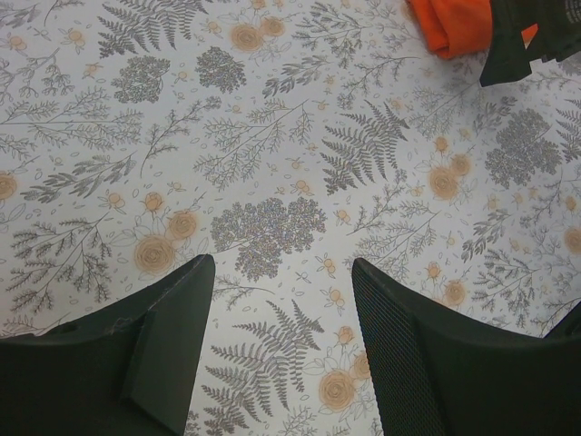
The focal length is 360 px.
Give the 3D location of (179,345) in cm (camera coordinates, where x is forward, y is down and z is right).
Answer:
(10.5, 3.7, -3.1)

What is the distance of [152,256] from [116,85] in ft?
0.639

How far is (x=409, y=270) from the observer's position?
42.6 cm

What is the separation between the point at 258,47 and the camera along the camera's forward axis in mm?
443

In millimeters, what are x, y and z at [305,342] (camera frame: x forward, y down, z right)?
(377, 129, 23)

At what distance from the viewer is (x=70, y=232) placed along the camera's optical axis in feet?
1.139

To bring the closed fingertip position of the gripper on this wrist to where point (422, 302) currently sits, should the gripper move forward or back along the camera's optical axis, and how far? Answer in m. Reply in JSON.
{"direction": "back", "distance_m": 0.056}

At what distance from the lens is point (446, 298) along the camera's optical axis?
429mm

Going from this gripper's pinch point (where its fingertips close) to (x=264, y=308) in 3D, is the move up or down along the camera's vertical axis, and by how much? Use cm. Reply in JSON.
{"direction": "down", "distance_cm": 7.4}

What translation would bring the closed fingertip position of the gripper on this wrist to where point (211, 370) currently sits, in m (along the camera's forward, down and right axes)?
(0.201, 0.129, -0.070)

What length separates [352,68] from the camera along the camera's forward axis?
1.544 feet

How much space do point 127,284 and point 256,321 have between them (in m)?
0.134

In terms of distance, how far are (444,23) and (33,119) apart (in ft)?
1.713

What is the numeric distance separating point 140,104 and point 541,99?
0.581 meters

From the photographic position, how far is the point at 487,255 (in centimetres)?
45.6

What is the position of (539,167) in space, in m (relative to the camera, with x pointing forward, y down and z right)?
(0.512, -0.078, 0.373)

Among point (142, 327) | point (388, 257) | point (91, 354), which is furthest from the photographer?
point (388, 257)

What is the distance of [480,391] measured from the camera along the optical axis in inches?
2.13

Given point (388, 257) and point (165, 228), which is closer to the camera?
point (165, 228)

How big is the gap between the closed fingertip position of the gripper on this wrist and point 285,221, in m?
0.253

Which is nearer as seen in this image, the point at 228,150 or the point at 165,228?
the point at 165,228

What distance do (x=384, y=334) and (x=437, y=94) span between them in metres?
0.485

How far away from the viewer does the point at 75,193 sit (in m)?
0.356

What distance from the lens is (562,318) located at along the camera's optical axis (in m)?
0.463

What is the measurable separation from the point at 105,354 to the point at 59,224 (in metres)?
0.341

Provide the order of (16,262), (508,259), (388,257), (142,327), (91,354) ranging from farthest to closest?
(508,259)
(388,257)
(16,262)
(142,327)
(91,354)

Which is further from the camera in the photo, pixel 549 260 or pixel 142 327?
pixel 549 260
